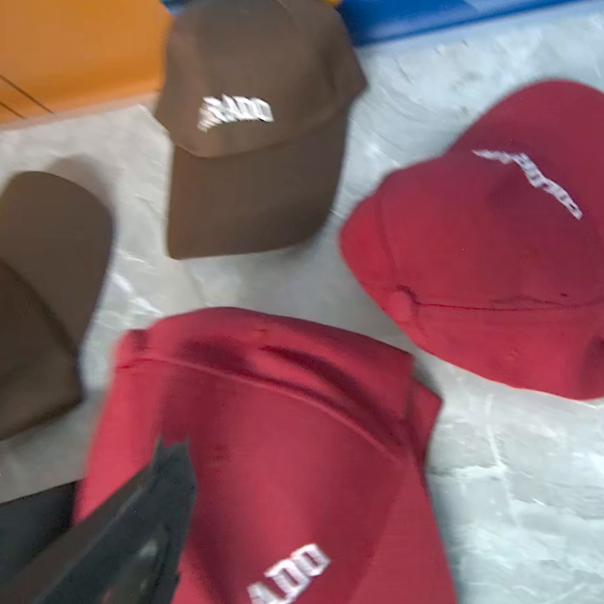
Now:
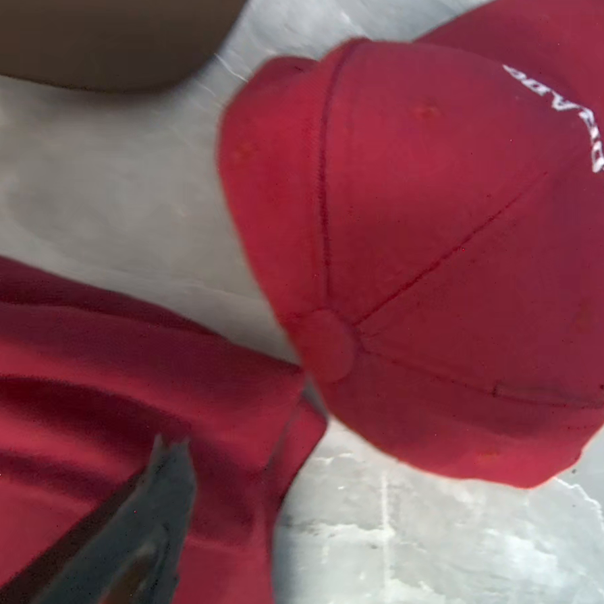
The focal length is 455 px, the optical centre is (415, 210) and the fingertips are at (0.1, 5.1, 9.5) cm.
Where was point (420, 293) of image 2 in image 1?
[438, 269]
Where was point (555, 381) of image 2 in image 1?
[526, 293]
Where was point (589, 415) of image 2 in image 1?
[561, 313]
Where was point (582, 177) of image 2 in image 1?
[518, 190]
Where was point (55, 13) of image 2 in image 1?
[255, 217]
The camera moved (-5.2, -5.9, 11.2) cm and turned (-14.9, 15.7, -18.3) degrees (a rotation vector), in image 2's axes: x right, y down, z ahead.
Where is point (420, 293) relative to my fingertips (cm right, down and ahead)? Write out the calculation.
Same point in image 1: (438, 269)
Lens distortion: small
Corrected for the turn = (438, 269) rotated by (14.9, -15.7, 18.3) degrees = (312, 135)
Shift in y = 135 − 293 = -158 px
Pixels from centre = 135 − 210 = -75 px
Depth = (focal length × move down − pixels from centre × move ahead) ÷ shift = (455 × (-5.9) − (-75) × 11.2) ÷ (-158) = (-2684.5 − (-840)) ÷ (-158) = -1844.5 ÷ (-158) = 11.7 cm
Right of the camera = (x − centre x) × depth ÷ focal length = (420 − 415) × 11.7 ÷ 455 = 0.1 cm
Down from the camera = (y − centre y) × depth ÷ focal length = (293 − 210) × 11.7 ÷ 455 = 2.1 cm
From the fingertips = (right, down, depth) − fingertips = (0.1, 2.1, 11.7) − (0.1, 5.1, 9.5) = (0.0, -3.0, 2.2) cm
Between the fingers? no
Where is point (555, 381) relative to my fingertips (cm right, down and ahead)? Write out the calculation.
Same point in image 1: (526, 293)
Lens distortion: small
Corrected for the turn = (526, 293) rotated by (14.9, -15.7, 18.3) degrees = (388, 184)
Shift in y = 184 − 381 = -197 px
Pixels from centre = 184 − 210 = -26 px
Depth = (focal length × move down − pixels from centre × move ahead) ÷ shift = (455 × (-5.9) − (-26) × 11.2) ÷ (-197) = (-2684.5 − (-291.2)) ÷ (-197) = -2393.3 ÷ (-197) = 12.1 cm
Right of the camera ≈ 3.7 cm
Down from the camera ≈ 4.2 cm
From the fingertips = (right, down, depth) − fingertips = (3.7, 4.2, 12.1) − (0.1, 5.1, 9.5) = (3.6, -0.9, 2.6) cm
Between the fingers? no
